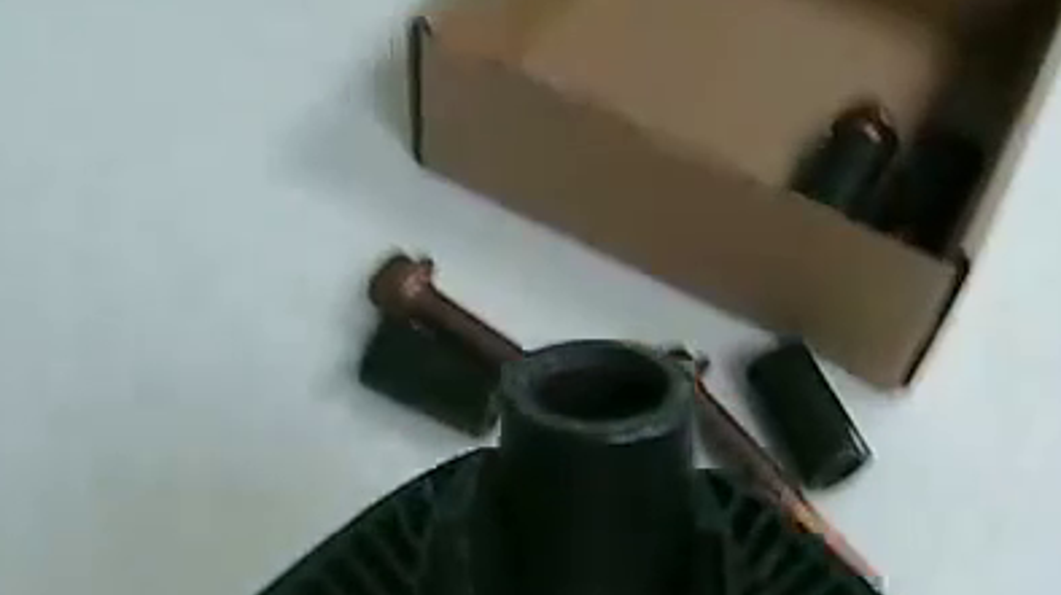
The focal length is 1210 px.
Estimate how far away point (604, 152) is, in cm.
30.8
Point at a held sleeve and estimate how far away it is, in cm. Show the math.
Location: (588, 529)
Edge pixels: (496, 539), (696, 539)
Size in pixels = 696 - 496 = 200 px
Actual size ~ 2.1 cm
Depth = focal length * actual size / size in pixels = 1210 * 2.1 / 200 = 12.7 cm
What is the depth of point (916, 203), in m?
0.340
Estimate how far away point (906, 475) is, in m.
0.304
